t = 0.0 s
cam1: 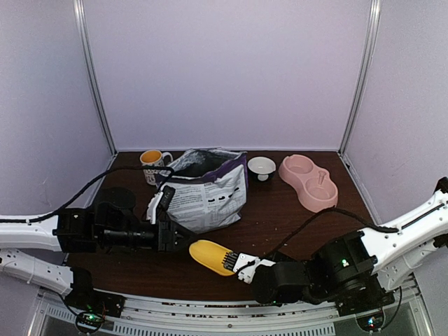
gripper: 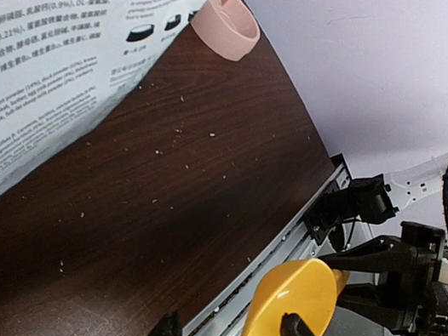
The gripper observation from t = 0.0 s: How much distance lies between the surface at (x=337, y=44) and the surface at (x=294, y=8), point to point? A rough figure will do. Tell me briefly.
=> About 15 centimetres, straight-line.
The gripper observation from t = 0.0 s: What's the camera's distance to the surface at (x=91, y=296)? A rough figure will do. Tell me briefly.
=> 23 centimetres.
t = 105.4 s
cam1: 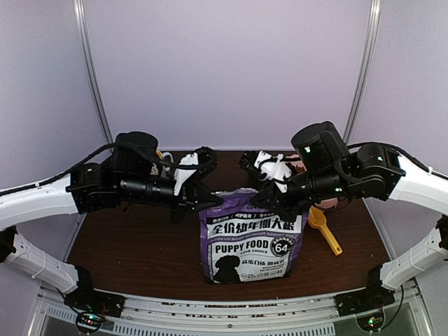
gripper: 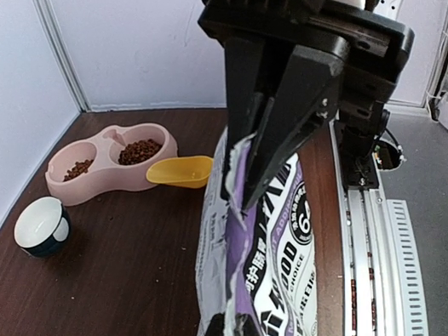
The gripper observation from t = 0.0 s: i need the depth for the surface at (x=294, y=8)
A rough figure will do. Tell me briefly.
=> About 68 centimetres from the camera.
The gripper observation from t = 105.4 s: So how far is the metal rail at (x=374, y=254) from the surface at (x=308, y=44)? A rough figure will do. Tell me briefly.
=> Approximately 39 centimetres.
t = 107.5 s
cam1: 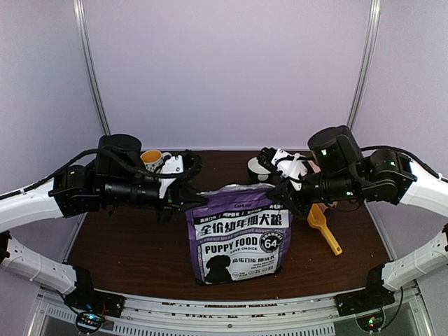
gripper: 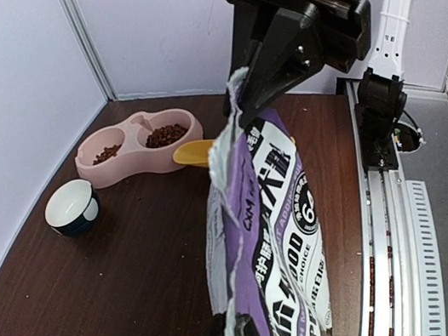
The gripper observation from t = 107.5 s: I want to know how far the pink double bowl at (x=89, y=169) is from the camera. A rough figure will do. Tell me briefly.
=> Maybe 56 centimetres.
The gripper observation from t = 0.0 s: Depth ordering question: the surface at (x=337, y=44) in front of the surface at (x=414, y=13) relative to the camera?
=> No.
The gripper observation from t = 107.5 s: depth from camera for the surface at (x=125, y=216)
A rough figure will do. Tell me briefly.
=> Around 52 centimetres.
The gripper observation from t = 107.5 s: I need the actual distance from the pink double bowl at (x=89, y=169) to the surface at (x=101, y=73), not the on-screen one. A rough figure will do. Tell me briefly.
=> 42 centimetres or so.
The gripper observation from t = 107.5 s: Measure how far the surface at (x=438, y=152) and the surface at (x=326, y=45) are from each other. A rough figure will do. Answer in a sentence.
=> That's roughly 47 centimetres.
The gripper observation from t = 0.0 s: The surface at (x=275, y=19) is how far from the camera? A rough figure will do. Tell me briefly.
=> 72 centimetres or so.
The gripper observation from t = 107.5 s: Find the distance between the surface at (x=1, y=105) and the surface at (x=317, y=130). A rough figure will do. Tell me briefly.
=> Just about 72 centimetres.
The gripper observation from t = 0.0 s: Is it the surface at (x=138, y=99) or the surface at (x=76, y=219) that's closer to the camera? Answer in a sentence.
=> The surface at (x=76, y=219) is closest.
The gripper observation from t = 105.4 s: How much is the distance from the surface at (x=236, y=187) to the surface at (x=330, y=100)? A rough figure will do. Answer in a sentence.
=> The distance is about 6 centimetres.
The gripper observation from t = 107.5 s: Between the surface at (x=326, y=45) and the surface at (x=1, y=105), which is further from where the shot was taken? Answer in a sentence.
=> The surface at (x=1, y=105) is deeper.
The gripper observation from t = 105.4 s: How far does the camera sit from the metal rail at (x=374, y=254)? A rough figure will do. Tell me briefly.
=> About 39 centimetres.
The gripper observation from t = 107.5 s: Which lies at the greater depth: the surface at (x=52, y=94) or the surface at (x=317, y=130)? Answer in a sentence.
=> My answer is the surface at (x=52, y=94).
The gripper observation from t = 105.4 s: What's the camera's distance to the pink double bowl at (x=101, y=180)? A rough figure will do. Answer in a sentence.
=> I'd estimate 53 centimetres.
